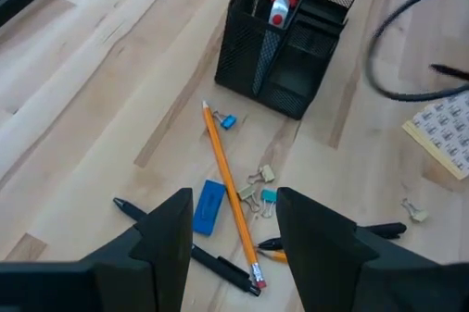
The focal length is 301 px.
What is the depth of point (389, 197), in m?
0.294
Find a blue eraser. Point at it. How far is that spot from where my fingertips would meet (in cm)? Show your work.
Where the fingertips would meet: pixel (236, 200), depth ≈ 11.0 cm
Blue eraser: pixel (210, 207), depth ≈ 27.0 cm
Forward = object depth - fingertip depth = 27.0 - 11.0 = 16.0 cm
Right of the fingertips ≈ -0.8 cm
Down from the fingertips ≈ 3.4 cm
Total distance = √(forward² + right² + down²) = √(16.0² + (-0.8)² + 3.4²) = 16.4 cm
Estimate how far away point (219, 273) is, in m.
0.246
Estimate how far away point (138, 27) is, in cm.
36.9
